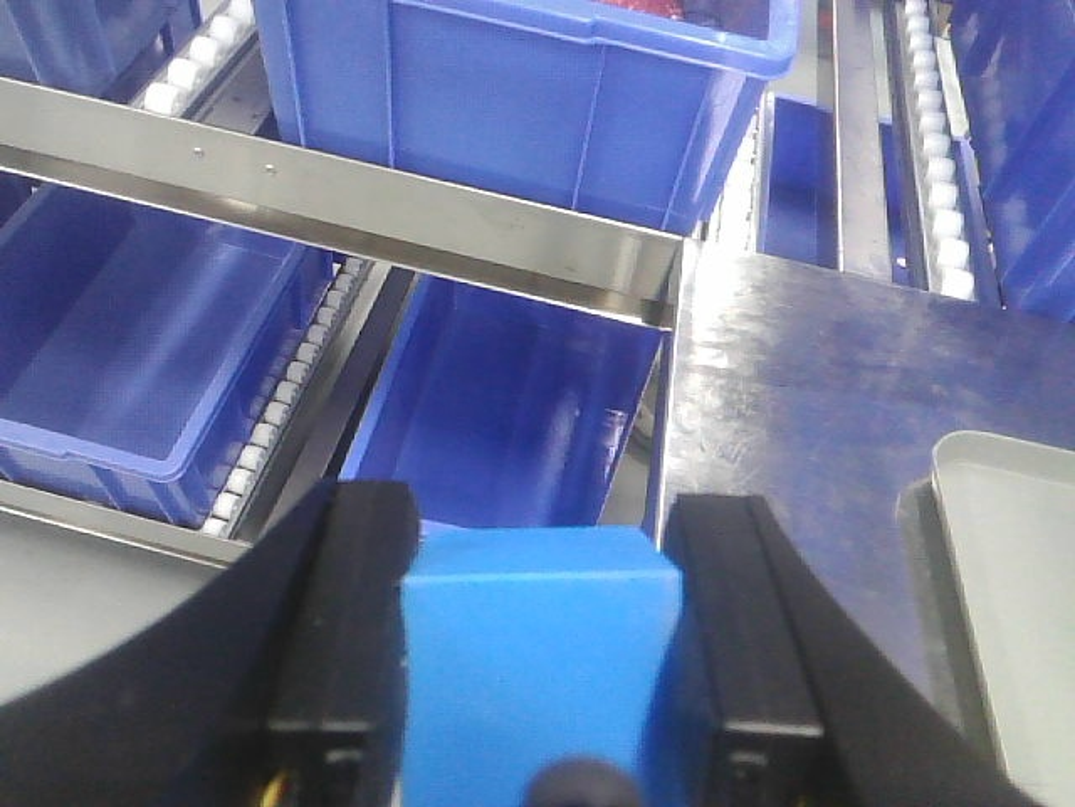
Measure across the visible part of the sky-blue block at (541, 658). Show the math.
Actual size ≈ 2.8 cm
Edge pixels: (541, 528), (541, 767)
Size in pixels = 767 − 528 = 239 px
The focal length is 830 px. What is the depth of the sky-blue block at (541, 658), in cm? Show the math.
Depth = focal length × actual size / size in pixels = 830 × 2.8 / 239 = 9.7 cm
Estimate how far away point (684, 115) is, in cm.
51.9
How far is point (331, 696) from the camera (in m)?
0.08
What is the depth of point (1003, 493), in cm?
43.5
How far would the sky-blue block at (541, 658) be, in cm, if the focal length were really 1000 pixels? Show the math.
Depth = focal length × actual size / size in pixels = 1000 × 2.8 / 239 = 11.7 cm
